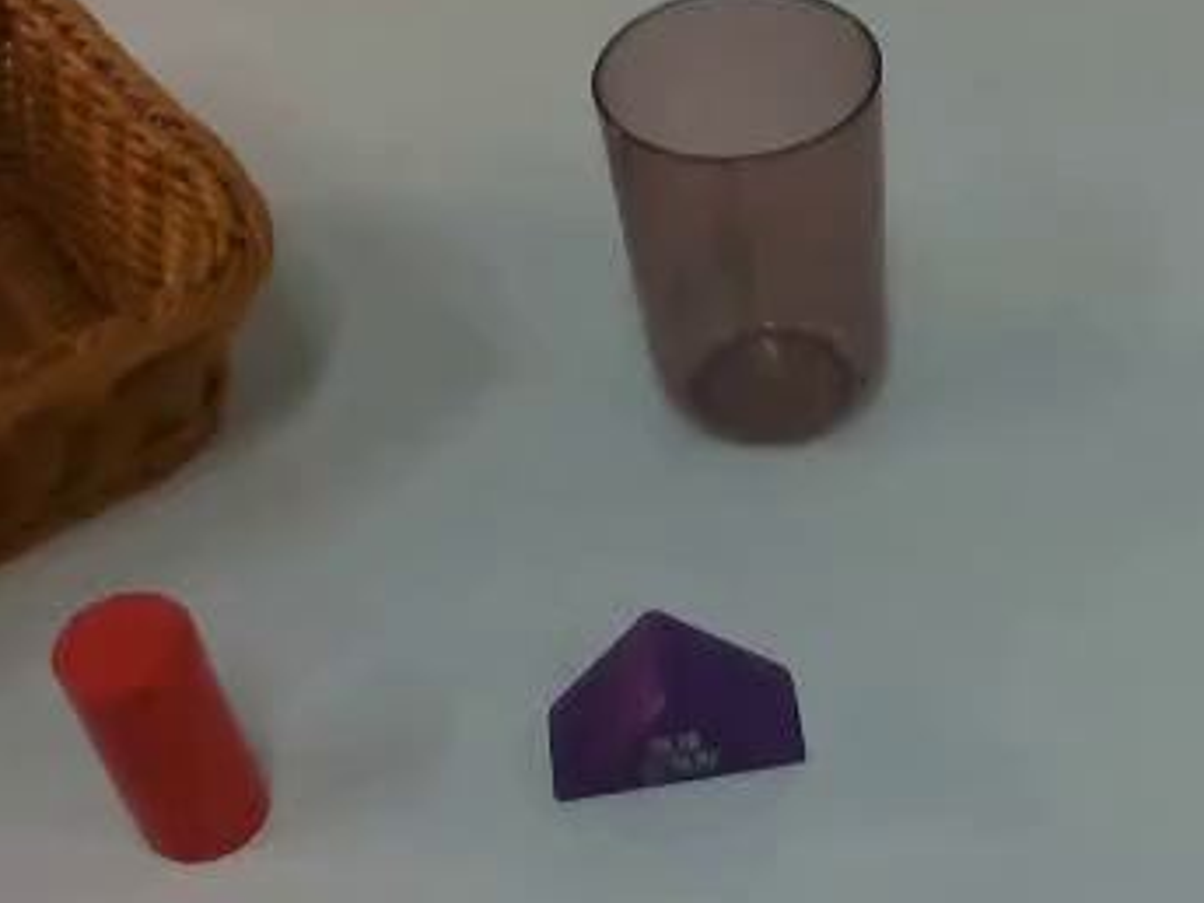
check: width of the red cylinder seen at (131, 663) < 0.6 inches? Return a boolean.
False
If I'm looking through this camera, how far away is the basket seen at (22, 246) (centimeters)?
61.4
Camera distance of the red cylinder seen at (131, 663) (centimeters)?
44.1
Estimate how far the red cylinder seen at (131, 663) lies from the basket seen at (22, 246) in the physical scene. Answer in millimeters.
230
